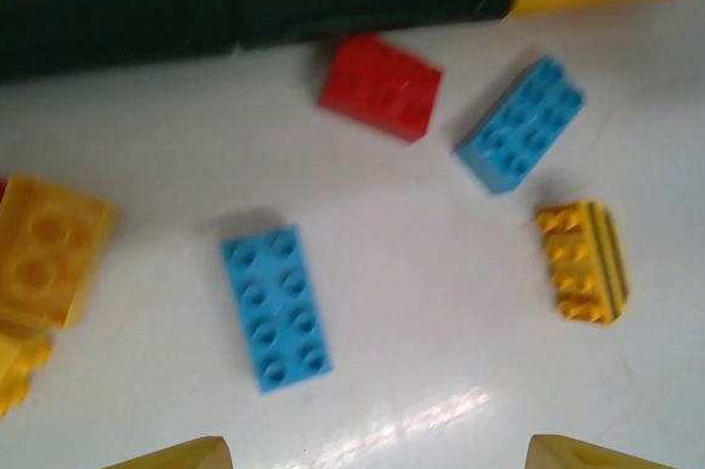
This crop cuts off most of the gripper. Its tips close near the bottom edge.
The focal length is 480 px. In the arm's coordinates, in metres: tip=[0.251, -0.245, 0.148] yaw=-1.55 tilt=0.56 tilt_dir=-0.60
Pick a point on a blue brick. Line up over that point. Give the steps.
Blue brick: pixel (278, 307)
Spot straight below the gripper: (285, 369)
Gap right in the image ≈ -0.002 m
Gap up in the image ≈ 0.025 m
Image right, in the arm's axes = (cos(yaw), sin(yaw)) = (cos(-1.55), sin(-1.55)) = (0.021, -1.000)
Image up, in the arm's axes = (-sin(yaw), cos(yaw)) = (1.000, 0.021)
Move = gap right · image right + gap up · image up = -0.002 · (0.021, -1.000) + 0.025 · (1.000, 0.021) = (0.025, 0.003) m
New position = tip + move = (0.251, -0.245) + (0.025, 0.003) = (0.276, -0.242) m
Length of the move = √(0.025² + 0.003²) = 0.025 m
Lined up already (within 0.02 m)? 0.025 ≥ 0.02, so no
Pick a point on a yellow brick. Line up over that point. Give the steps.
Yellow brick: pixel (38, 252)
Spot straight below the gripper: (285, 369)
Gap right in the image ≈ -0.085 m
Gap up in the image ≈ 0.047 m
Image right, in the arm's axes = (cos(yaw), sin(yaw)) = (cos(-1.55), sin(-1.55)) = (0.021, -1.000)
Image up, in the arm's axes = (-sin(yaw), cos(yaw)) = (1.000, 0.021)
Move = gap right · image right + gap up · image up = -0.085 · (0.021, -1.000) + 0.047 · (1.000, 0.021) = (0.045, 0.086) m
New position = tip + move = (0.251, -0.245) + (0.045, 0.086) = (0.296, -0.159) m
Length of the move = √(0.045² + 0.086²) = 0.097 m
Lined up already (within 0.02 m)? 0.097 ≥ 0.02, so no
